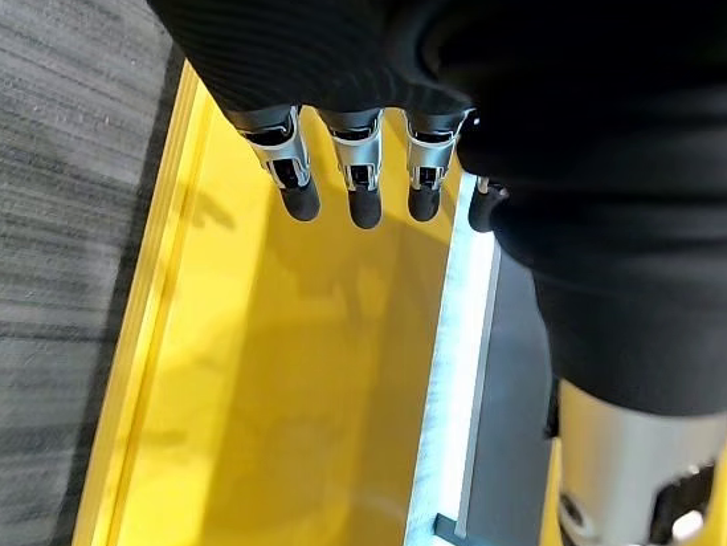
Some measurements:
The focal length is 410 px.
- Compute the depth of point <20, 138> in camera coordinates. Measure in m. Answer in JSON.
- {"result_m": 0.442}
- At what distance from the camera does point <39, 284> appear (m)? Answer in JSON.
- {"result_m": 0.449}
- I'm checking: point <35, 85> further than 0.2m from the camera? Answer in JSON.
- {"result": true}
